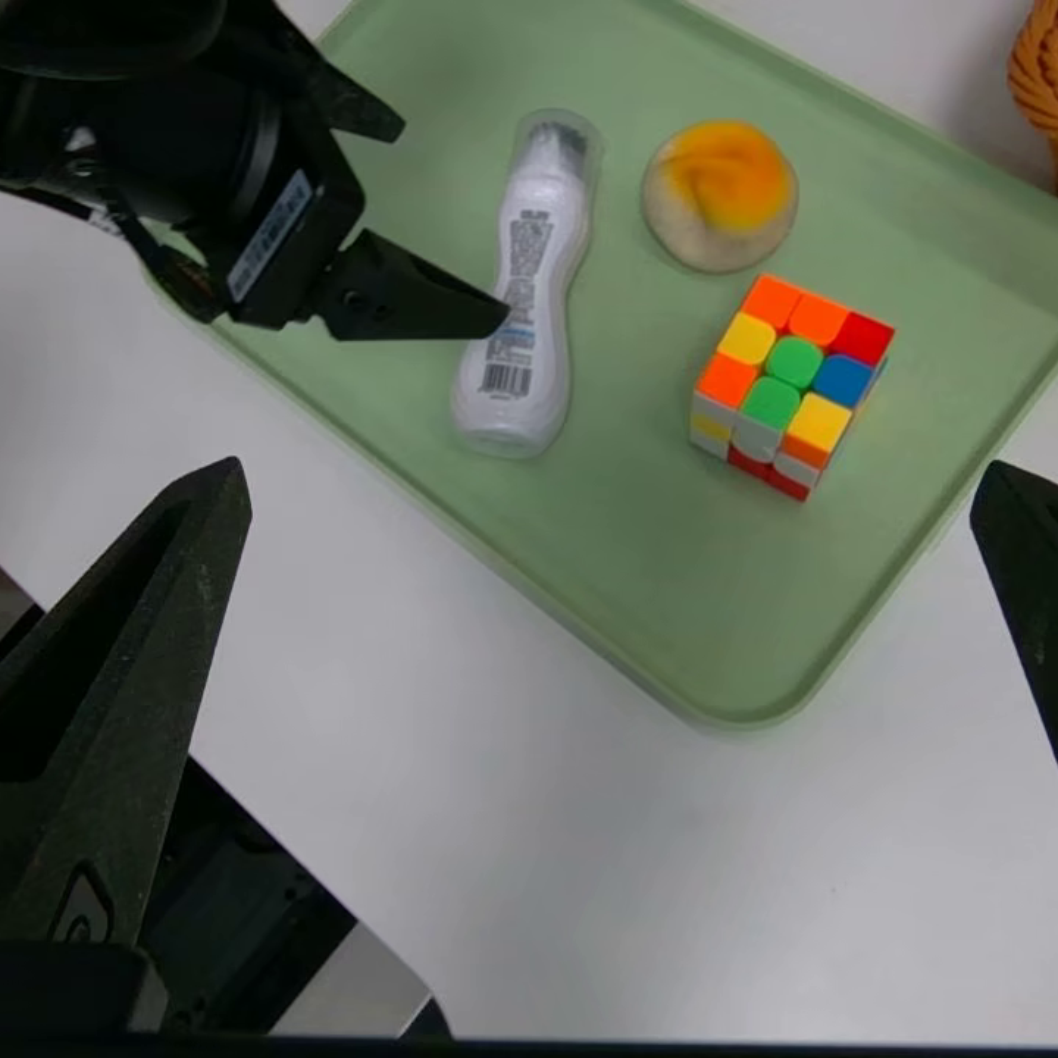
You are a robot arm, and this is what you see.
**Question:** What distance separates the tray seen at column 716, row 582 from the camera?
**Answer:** I'd estimate 388 millimeters.

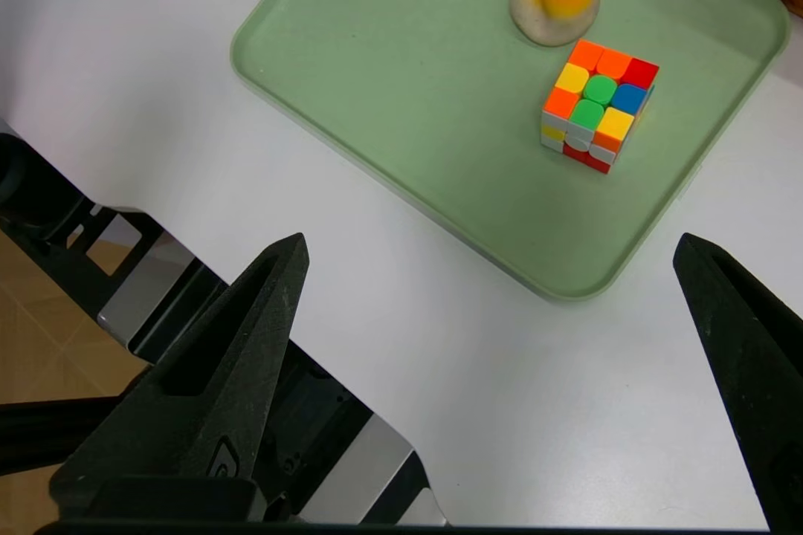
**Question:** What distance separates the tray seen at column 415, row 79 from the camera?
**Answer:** I'd estimate 393 millimeters.

